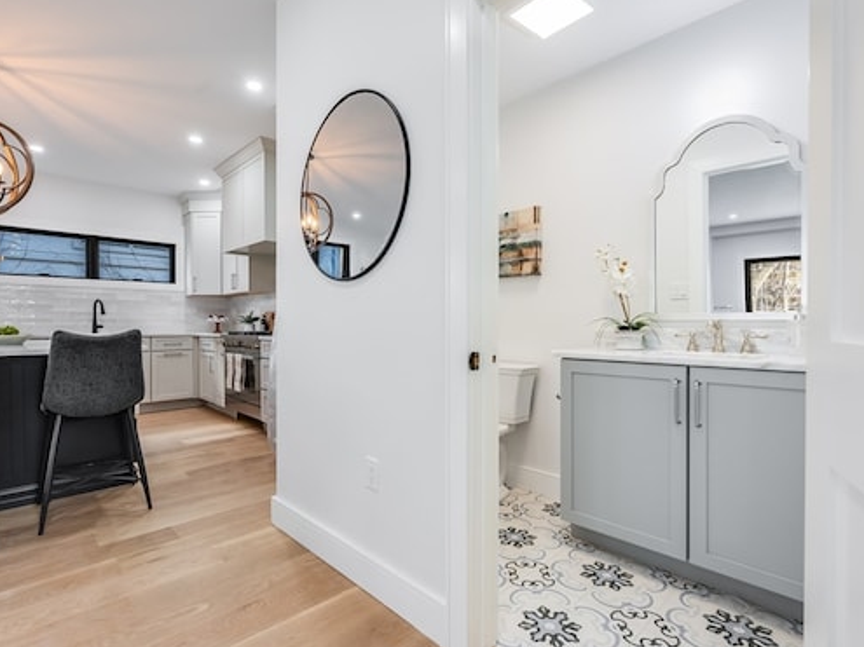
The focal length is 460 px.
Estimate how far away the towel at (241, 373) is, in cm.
448.0
